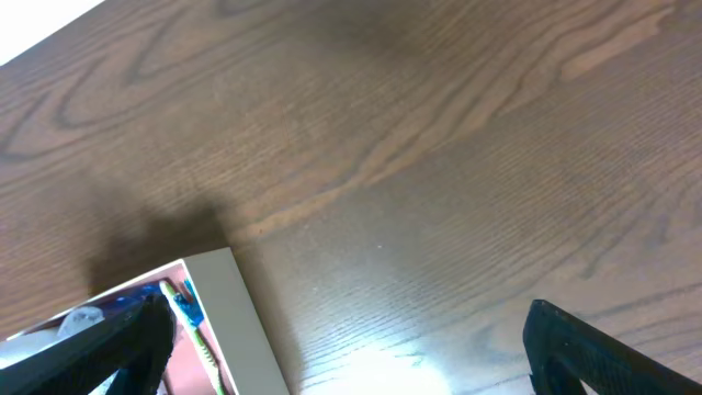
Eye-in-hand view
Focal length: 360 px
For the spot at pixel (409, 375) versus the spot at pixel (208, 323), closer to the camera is the spot at pixel (208, 323).
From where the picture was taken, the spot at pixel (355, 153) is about 38.0 centimeters away.
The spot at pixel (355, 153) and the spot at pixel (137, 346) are 31.5 centimeters apart.
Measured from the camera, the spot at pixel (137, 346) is 8.0 centimeters away.
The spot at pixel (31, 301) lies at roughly 42.6 centimeters from the camera.
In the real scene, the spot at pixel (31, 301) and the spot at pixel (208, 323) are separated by 29.0 centimeters, point to point.
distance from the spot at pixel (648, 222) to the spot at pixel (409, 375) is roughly 27.7 centimeters
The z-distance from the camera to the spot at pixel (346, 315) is 37.4 centimeters.
